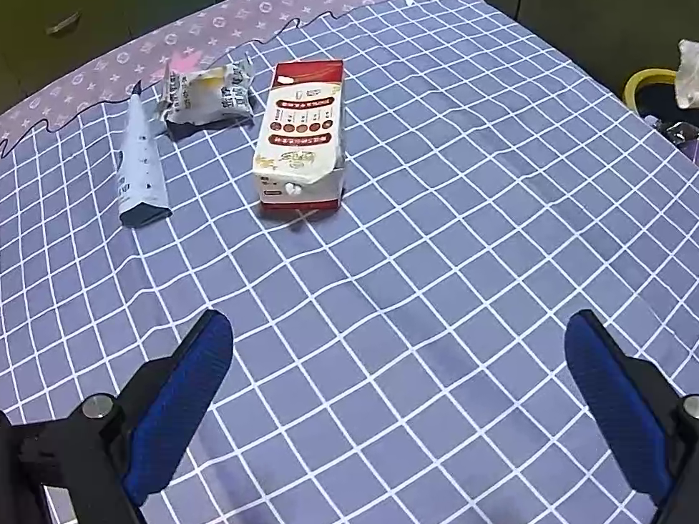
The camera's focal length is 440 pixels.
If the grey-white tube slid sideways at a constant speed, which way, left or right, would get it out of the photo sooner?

Left.

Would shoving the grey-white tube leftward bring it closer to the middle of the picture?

No.

